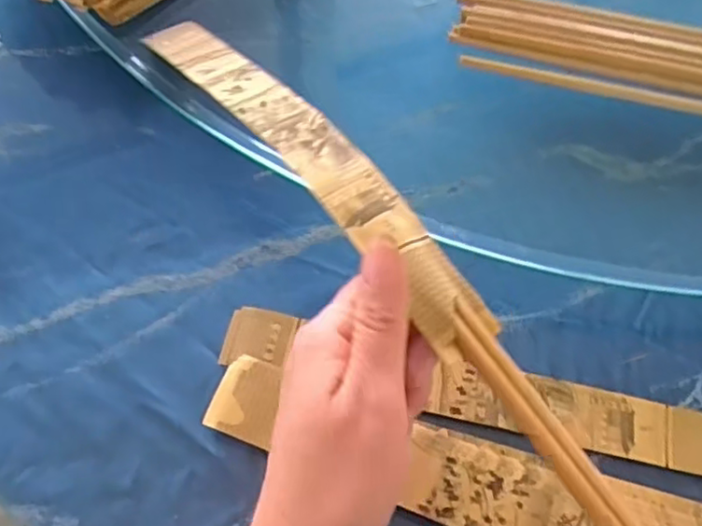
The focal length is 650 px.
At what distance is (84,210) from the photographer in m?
0.360

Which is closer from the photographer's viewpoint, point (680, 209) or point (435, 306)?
point (435, 306)

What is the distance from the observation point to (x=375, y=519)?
211 mm

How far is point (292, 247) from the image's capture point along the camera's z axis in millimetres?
361

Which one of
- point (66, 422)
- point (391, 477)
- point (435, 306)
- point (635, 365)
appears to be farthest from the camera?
point (635, 365)

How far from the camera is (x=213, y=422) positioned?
0.296 meters

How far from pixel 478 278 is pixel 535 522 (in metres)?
0.128

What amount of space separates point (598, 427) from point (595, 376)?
2.9cm

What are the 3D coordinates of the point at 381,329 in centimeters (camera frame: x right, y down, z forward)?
(1.0, 2.3, 22.2)

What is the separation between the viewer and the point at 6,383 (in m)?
0.315

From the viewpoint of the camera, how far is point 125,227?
1.173ft

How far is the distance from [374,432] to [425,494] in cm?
9.3

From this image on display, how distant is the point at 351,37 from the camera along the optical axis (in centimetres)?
38.7

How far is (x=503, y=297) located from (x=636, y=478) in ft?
0.358

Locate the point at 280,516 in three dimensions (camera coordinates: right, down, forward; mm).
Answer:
(-23, 83, 212)

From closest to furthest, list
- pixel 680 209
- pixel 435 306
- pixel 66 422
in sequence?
pixel 435 306 → pixel 66 422 → pixel 680 209

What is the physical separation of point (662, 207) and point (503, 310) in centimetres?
11.9

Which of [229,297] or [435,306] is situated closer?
[435,306]

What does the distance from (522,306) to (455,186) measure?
0.078 meters

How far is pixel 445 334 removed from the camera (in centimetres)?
23.8

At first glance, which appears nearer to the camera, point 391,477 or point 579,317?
point 391,477

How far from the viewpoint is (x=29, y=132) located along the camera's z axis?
0.382 meters

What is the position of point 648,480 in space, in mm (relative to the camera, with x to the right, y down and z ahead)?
(143, 105, 313)
